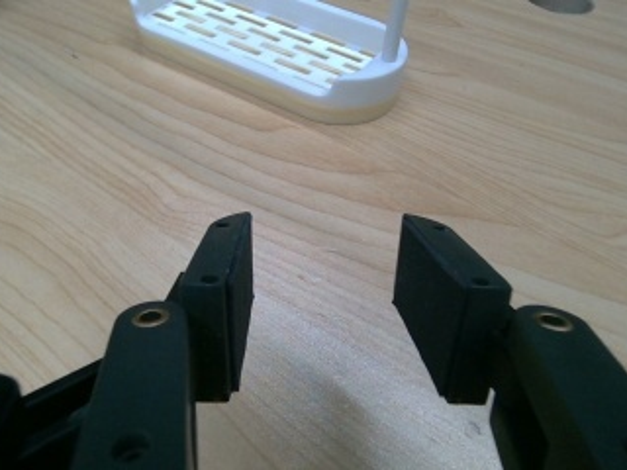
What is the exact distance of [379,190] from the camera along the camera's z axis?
0.184 metres

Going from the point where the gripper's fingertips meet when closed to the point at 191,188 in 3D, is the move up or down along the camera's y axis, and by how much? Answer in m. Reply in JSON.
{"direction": "up", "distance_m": 0.026}

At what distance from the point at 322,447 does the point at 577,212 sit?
5.66 inches

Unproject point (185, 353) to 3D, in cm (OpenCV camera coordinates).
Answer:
(-1.9, 1.7, 6.1)

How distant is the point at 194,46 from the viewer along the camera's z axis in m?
0.226

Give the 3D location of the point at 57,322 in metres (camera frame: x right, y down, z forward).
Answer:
(-0.084, 0.029, 0.135)

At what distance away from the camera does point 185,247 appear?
158 millimetres

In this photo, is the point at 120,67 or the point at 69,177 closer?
the point at 69,177

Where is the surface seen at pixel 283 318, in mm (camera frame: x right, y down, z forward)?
(-10, 28, 143)

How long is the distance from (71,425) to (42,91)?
21.5cm

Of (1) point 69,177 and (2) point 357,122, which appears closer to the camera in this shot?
(1) point 69,177

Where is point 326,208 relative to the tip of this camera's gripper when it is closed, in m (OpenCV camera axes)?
(0.002, -0.017, 0.063)

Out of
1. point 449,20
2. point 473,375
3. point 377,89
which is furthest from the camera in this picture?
point 449,20

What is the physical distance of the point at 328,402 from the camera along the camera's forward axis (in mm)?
127

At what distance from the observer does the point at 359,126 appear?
0.211 metres

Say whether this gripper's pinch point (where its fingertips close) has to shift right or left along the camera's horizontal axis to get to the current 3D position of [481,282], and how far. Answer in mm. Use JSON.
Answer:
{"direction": "right", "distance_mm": 27}

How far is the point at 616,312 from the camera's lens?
6.08 inches

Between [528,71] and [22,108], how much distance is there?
278mm

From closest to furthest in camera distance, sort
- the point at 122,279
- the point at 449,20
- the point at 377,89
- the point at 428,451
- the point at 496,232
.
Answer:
1. the point at 428,451
2. the point at 122,279
3. the point at 496,232
4. the point at 377,89
5. the point at 449,20

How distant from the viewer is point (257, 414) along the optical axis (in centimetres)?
12.3

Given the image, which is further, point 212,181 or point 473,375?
point 212,181

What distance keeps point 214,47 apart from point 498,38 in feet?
0.599

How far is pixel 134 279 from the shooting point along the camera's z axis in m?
0.148

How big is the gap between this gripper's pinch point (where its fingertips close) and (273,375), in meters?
0.044

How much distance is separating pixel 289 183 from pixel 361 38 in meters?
0.103

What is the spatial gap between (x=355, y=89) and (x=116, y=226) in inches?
4.73

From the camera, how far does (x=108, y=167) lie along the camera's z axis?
0.182m
